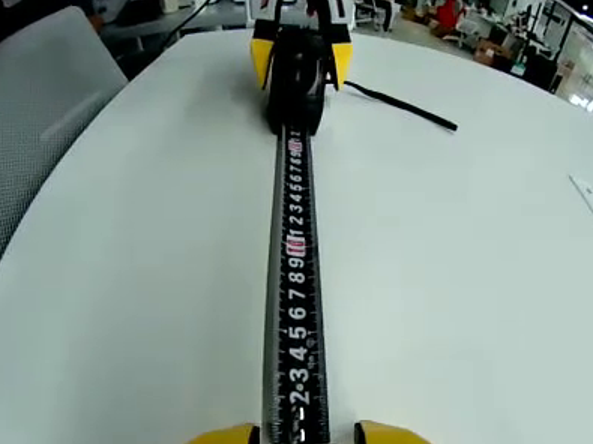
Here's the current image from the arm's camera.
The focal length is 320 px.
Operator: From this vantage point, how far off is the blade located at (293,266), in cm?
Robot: 16.1 centimeters
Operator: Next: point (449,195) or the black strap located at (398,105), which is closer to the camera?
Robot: Point (449,195)
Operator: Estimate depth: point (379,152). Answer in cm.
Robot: 26.0 centimeters
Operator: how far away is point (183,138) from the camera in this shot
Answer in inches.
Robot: 10.3 inches
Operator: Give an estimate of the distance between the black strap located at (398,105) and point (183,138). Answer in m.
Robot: 0.227 meters
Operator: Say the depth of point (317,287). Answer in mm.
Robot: 155 millimeters
